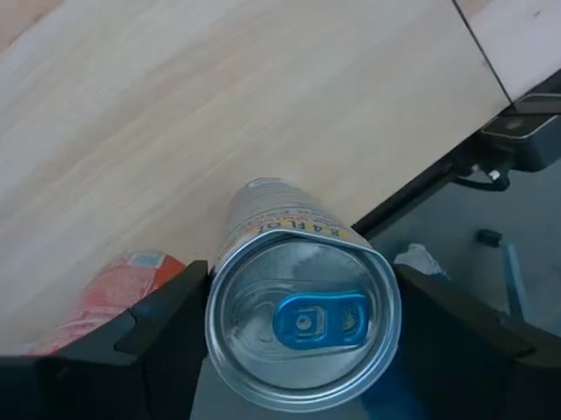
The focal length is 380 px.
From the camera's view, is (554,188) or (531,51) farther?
(554,188)

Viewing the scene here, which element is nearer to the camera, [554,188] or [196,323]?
[196,323]

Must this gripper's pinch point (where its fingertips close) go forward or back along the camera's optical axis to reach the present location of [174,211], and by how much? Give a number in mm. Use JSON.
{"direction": "forward", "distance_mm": 111}

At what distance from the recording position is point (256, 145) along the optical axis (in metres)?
0.218

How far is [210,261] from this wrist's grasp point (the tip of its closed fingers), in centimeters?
13.2

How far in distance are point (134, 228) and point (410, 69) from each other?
0.603ft

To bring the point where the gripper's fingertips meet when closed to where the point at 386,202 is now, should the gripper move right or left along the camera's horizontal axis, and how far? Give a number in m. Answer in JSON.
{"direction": "right", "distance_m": 0.059}

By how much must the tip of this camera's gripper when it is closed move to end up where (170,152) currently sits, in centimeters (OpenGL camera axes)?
(-6.9, 5.3, -10.3)

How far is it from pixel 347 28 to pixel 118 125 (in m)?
0.137

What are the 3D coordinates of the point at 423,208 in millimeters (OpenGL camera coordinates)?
(113, 1, -306)

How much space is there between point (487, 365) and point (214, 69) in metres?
0.189

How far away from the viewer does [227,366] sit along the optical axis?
3.81 inches

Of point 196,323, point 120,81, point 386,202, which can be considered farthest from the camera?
point 386,202

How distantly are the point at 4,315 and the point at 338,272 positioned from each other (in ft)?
0.751

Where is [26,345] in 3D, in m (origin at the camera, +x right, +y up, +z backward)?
(-0.160, -0.086, -0.229)

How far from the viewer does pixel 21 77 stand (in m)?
0.196

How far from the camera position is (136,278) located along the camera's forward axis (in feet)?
0.600

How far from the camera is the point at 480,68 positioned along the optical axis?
0.222 meters

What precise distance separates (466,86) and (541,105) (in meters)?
0.039

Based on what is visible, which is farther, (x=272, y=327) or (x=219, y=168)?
(x=219, y=168)

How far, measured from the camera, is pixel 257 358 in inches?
3.93

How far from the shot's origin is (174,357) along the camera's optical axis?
67 mm

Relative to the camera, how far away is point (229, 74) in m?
0.207

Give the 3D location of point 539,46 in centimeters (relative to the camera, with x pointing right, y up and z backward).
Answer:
(17.9, 11.4, -26.9)

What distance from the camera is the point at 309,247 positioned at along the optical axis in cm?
9.8

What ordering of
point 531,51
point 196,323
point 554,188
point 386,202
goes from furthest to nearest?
point 554,188
point 531,51
point 386,202
point 196,323

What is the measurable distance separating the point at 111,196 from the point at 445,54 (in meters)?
0.208
